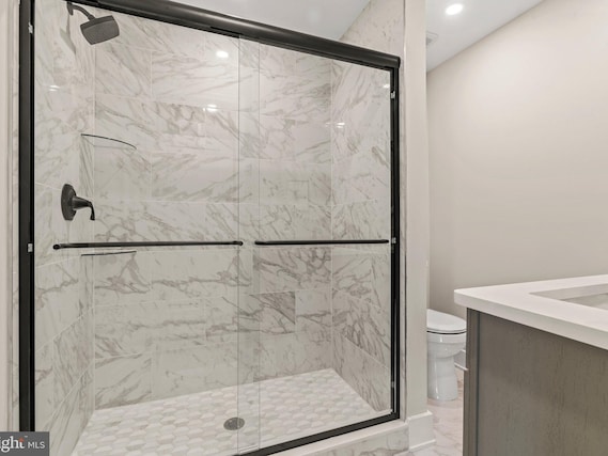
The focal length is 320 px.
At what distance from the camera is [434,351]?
2.03 metres

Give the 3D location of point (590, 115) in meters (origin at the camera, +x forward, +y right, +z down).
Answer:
(1.78, 1.64, -0.64)

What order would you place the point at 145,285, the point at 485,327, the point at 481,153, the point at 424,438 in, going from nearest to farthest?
the point at 485,327
the point at 424,438
the point at 145,285
the point at 481,153

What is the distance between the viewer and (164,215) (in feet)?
6.74

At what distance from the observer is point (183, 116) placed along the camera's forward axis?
209 cm

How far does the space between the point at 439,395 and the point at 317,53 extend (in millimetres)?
2169

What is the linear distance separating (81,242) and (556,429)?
6.58 ft

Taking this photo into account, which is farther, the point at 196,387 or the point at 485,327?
the point at 196,387

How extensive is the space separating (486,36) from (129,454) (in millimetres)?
3407

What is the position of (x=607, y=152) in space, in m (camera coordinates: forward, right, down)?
(1.71, 1.67, -0.42)

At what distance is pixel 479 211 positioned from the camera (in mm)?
2472

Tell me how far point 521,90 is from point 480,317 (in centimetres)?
194

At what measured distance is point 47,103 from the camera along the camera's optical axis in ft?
4.14

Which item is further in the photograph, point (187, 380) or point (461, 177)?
point (461, 177)

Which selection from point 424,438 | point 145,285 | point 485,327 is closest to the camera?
point 485,327

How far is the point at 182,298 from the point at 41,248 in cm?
98

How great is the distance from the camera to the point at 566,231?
74.2 inches

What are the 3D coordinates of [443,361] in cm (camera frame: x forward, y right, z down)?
(207, 91, 87)

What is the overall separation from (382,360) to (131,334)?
4.84 feet

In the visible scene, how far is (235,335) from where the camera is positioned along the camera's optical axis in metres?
2.17

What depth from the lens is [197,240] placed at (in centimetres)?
212

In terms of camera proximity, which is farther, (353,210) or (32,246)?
(353,210)

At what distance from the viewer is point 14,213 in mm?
1040
